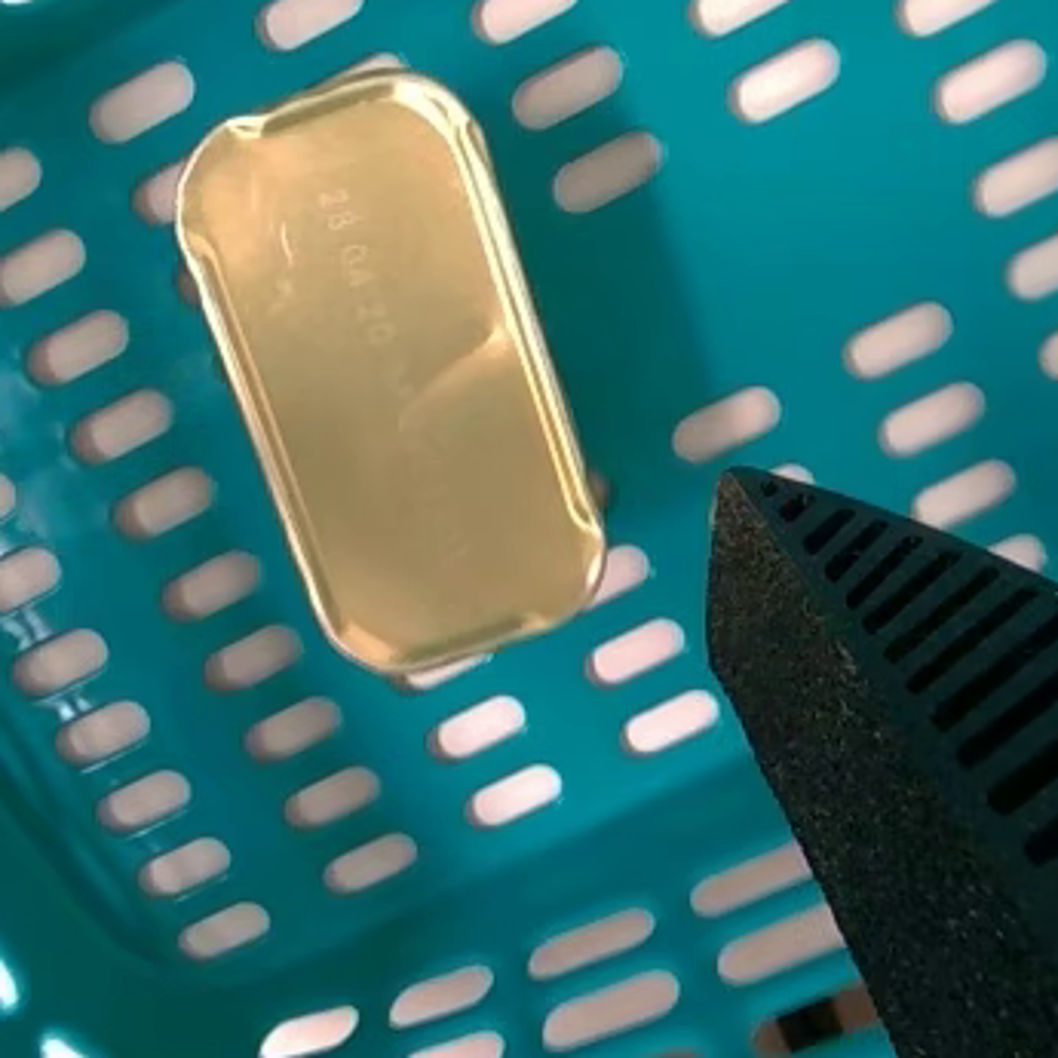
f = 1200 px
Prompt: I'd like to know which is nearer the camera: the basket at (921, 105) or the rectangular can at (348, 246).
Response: the rectangular can

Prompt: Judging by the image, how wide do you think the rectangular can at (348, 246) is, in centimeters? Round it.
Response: 5 cm

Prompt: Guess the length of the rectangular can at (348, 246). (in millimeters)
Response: 89 mm

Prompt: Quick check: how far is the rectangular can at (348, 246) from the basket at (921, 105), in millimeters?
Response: 112 mm

